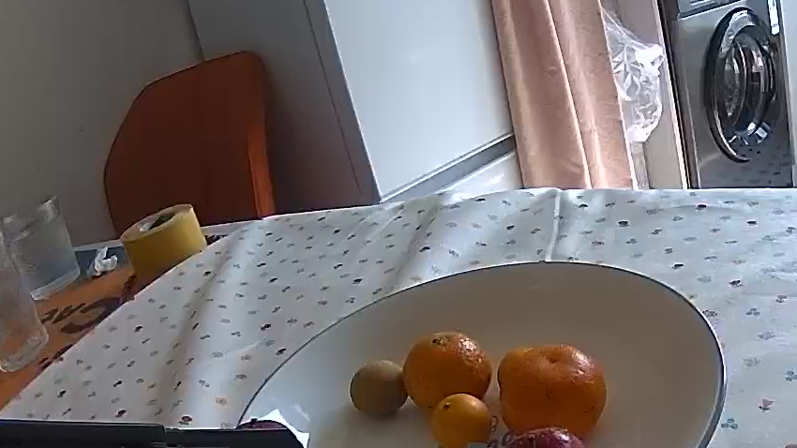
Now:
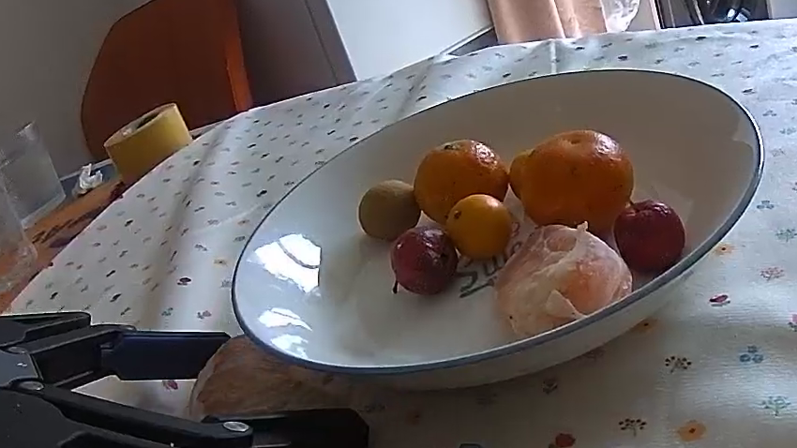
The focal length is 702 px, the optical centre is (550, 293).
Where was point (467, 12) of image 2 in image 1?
[489, 116]
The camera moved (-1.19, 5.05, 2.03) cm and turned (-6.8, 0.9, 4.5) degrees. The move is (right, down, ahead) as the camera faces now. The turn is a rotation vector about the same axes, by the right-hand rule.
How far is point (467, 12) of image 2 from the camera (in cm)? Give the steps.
Match in image 1: (489, 116)
Lens distortion: too large to triangulate
Depth ≈ 120.3 cm
